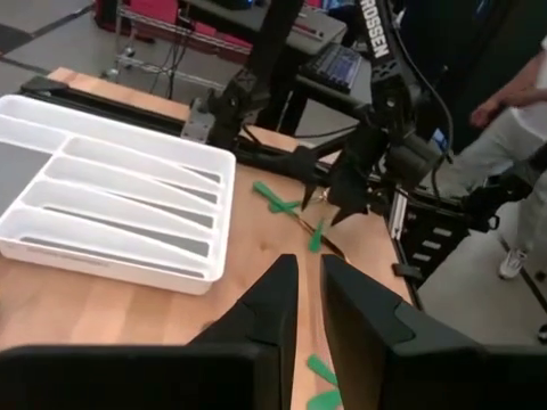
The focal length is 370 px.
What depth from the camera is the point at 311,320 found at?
507 mm

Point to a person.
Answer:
(545, 103)

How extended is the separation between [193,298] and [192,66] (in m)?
2.720

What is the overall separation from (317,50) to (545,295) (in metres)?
2.062

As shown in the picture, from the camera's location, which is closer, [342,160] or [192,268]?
[192,268]

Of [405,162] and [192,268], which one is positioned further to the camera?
[405,162]

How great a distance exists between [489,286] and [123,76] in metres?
2.652

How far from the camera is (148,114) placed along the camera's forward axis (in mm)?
745

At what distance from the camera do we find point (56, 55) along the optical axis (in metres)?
2.612

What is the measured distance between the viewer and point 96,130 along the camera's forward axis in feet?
2.027

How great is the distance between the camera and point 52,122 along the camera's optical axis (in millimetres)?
601

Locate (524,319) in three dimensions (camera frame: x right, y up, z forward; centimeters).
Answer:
(132.6, -60.5, 192.1)

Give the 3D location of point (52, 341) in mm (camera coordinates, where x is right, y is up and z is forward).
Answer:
(-230, -142, 381)

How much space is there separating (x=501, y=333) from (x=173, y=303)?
1.888 meters

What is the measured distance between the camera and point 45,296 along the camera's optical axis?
413 millimetres

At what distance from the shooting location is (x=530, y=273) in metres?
2.266

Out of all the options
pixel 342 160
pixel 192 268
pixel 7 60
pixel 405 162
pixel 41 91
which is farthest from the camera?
pixel 7 60

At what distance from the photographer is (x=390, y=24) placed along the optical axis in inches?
19.78
